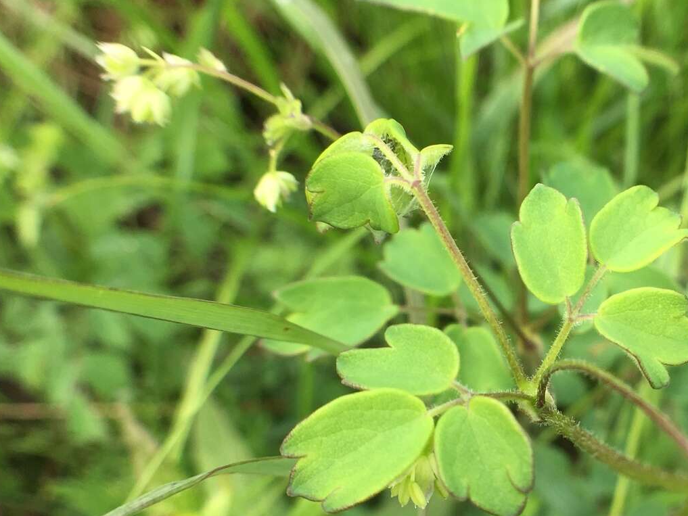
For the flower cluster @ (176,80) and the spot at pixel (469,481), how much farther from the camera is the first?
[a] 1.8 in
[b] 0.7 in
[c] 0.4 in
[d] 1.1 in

d

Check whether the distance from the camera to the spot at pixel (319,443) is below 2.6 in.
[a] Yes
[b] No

b

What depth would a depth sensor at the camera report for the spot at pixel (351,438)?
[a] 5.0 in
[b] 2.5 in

a

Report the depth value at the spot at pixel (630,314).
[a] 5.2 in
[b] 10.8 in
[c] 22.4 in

a

